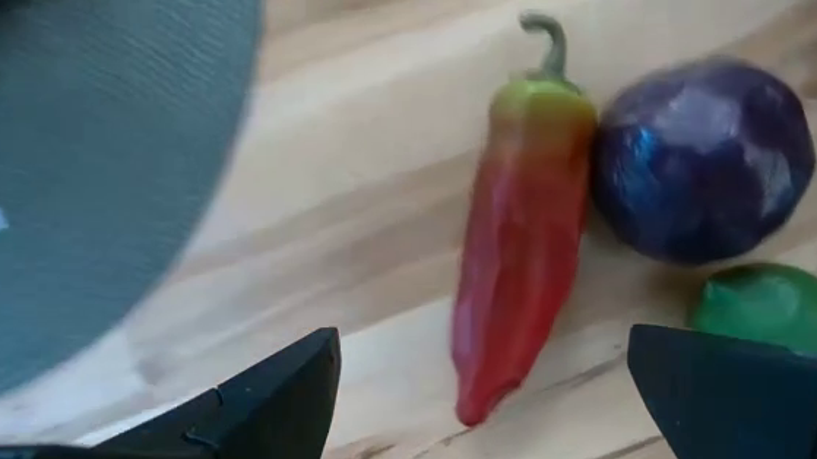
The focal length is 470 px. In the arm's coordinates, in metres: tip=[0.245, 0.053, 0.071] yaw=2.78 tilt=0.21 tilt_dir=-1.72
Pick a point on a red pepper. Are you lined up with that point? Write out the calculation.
Red pepper: at (515, 250)
Spot straight below the gripper: (480, 292)
Error right in the image ~ 0.011 m
Error up in the image ~ 0.015 m
Image right, in the arm's axes = (cos(yaw), sin(yaw)) = (cos(2.78), sin(2.78)) = (-0.935, 0.354)
Image up, in the arm's axes = (-sin(yaw), cos(yaw)) = (-0.354, -0.935)
Move = error right * image right + error up * image up = 0.011 * (-0.935, 0.354) + 0.015 * (-0.354, -0.935) = (-0.016, -0.010) m
Goal = tip + move = (0.245, 0.053) + (-0.016, -0.010) = (0.229, 0.043) m
Distance to move = sqrt((-0.016)**2 + (-0.010)**2) = 0.019 m
Lined up (within 0.02 m)? 0.019 < 0.02, so yes
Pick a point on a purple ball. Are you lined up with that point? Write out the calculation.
Purple ball: at (702, 158)
Spot straight below the gripper: (480, 292)
Error right in the image ~ 0.061 m
Error up in the image ~ 0.045 m
Image right, in the arm's axes = (cos(yaw), sin(yaw)) = (cos(2.78), sin(2.78)) = (-0.935, 0.354)
Image up, in the arm's axes = (-sin(yaw), cos(yaw)) = (-0.354, -0.935)
Move = error right * image right + error up * image up = 0.061 * (-0.935, 0.354) + 0.045 * (-0.354, -0.935) = (-0.073, -0.020) m
Goal = tip + move = (0.245, 0.053) + (-0.073, -0.020) = (0.172, 0.033) m
Distance to move = sqrt((-0.073)**2 + (-0.020)**2) = 0.076 m
Lined up (within 0.02 m)? 0.076 >= 0.02, so no
